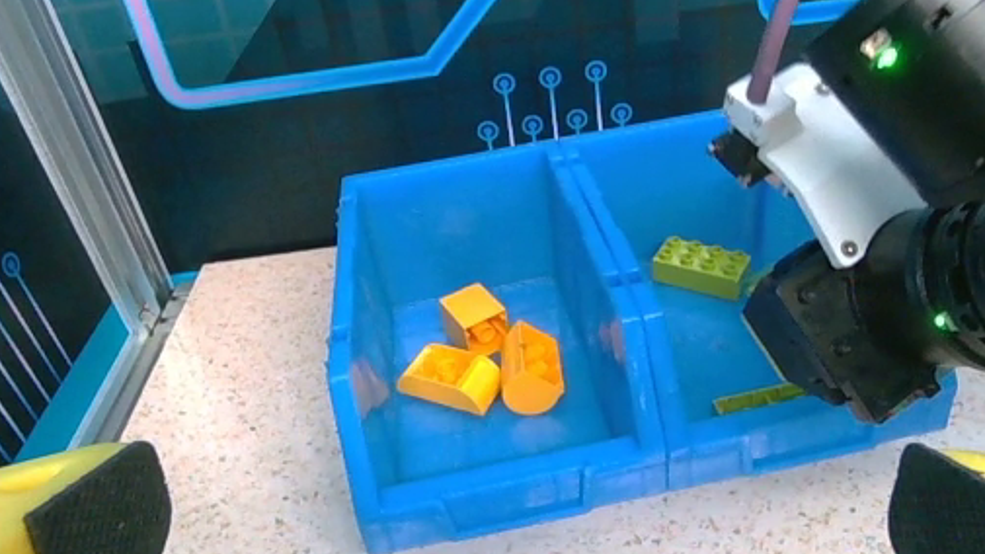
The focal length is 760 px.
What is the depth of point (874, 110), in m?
0.202
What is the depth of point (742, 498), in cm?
40.5
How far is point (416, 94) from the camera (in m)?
0.611
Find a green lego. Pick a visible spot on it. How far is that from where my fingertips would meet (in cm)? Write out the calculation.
Where the fingertips would meet: pixel (527, 486), depth ≈ 9.3 cm
Green lego: pixel (703, 264), depth ≈ 54.1 cm
Forward = object depth − fingertip depth = 54.1 − 9.3 = 44.8 cm
Right of the fingertips ≈ 13.1 cm
Down from the fingertips ≈ 0.6 cm
Straight-line distance = √(forward² + right² + down²) = √(44.8² + 13.1² + 0.6²) = 46.7 cm
